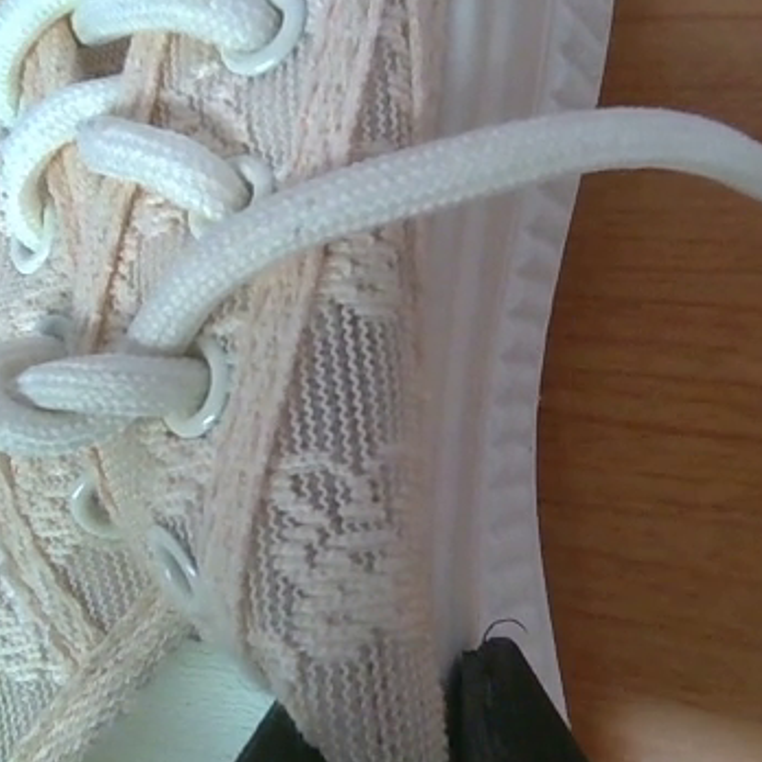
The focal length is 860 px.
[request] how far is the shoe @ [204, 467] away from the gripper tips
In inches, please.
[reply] 1.4 inches
